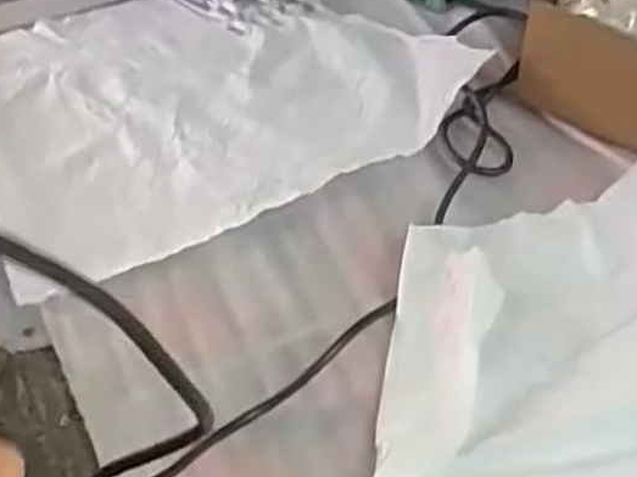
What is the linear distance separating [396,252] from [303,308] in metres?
0.057

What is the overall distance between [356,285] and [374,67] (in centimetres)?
19.3

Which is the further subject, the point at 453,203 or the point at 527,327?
the point at 453,203

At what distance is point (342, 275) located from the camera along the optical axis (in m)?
0.461

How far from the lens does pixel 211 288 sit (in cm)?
45.8

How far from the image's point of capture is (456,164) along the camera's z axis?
0.512 meters

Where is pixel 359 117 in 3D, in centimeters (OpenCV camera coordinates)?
(2.5, -7.5, 55.9)

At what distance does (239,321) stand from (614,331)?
0.577 feet

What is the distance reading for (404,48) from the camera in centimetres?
59.9

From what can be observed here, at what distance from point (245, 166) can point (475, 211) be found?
0.442 feet

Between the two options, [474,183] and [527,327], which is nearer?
[527,327]

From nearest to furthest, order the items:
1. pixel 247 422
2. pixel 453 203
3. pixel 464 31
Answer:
pixel 247 422 < pixel 453 203 < pixel 464 31

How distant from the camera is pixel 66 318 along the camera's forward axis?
446 millimetres

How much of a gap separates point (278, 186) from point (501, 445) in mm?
198

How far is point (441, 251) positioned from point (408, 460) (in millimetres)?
123

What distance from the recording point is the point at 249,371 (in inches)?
16.48

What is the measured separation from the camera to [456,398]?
16.00 inches

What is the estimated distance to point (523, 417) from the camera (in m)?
0.397

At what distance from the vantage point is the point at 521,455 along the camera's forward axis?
382 mm

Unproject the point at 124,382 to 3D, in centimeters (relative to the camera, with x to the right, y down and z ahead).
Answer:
(-9.0, 6.7, 42.4)

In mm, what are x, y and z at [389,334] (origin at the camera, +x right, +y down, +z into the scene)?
(33, 45, 434)

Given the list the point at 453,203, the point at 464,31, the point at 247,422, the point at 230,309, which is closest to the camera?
the point at 247,422

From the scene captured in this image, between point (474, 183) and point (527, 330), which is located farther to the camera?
point (474, 183)
